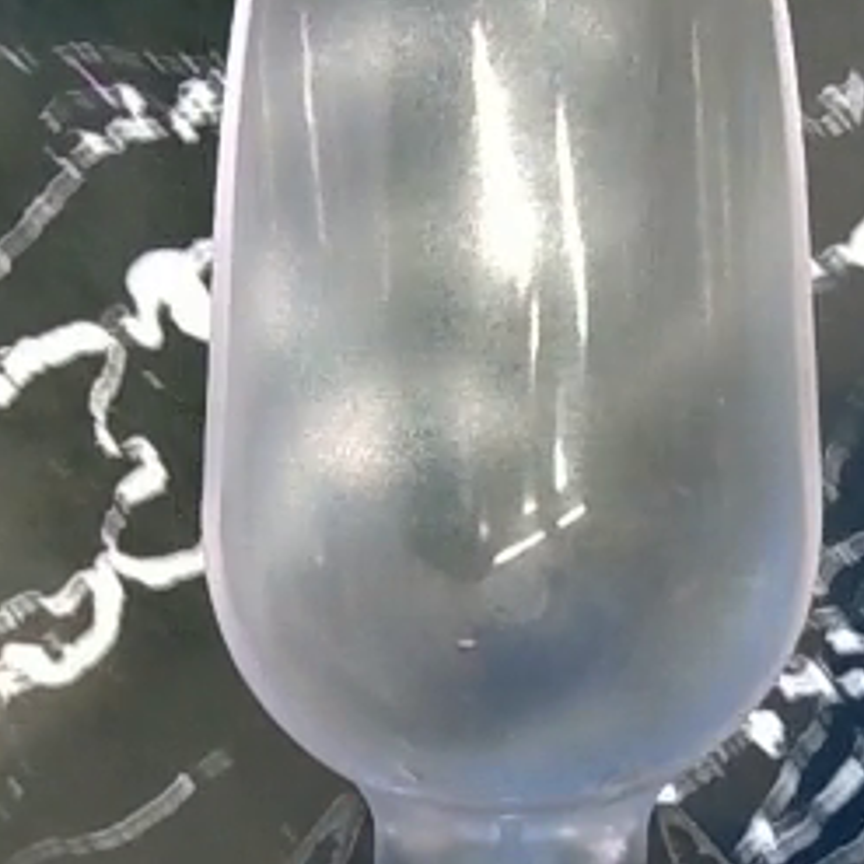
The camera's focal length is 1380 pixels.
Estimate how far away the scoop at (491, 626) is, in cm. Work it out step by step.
True span ~ 5.2 cm
Opposite edges: (225, 626), (795, 626)
Apparent span = 795 - 225 = 570 px
Depth = focal length * true span / apparent span = 1380 * 5.2 / 570 = 12.6 cm
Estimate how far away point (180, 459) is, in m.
0.292
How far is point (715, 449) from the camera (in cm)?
12.3
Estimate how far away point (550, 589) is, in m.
0.120
